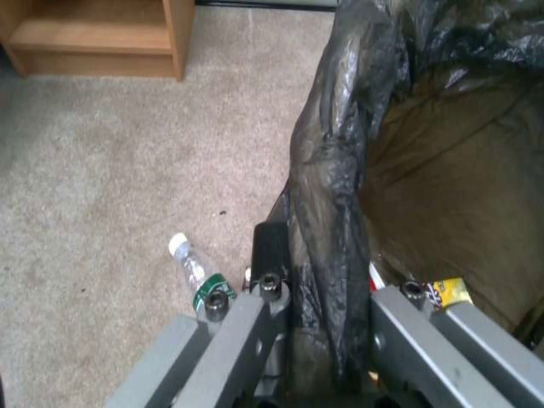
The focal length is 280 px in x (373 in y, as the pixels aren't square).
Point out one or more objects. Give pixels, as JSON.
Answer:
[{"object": "clear bottle", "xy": [196, 272]}, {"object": "dark bag", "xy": [335, 187]}]

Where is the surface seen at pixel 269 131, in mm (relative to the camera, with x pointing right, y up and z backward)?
(-8, 141, -721)

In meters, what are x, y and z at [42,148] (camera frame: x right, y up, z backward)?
(-0.540, 0.097, -0.645)

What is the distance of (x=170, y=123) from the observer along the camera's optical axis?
716mm

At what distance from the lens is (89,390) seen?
434mm

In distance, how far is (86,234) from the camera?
557mm

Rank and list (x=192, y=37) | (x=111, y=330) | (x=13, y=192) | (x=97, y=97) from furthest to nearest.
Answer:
(x=192, y=37)
(x=97, y=97)
(x=13, y=192)
(x=111, y=330)

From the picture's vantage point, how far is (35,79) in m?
0.75

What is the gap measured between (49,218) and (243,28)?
2.310ft

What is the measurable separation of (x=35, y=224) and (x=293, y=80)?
67.6 cm

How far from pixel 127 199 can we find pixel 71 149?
0.19 m

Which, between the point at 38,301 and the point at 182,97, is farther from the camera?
the point at 182,97

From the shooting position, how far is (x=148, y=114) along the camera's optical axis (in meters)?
0.73

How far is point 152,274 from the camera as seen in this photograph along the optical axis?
1.736 feet

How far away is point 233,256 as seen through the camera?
543mm

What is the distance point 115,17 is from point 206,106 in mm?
342

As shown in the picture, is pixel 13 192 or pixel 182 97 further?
pixel 182 97

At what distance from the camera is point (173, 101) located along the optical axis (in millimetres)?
754
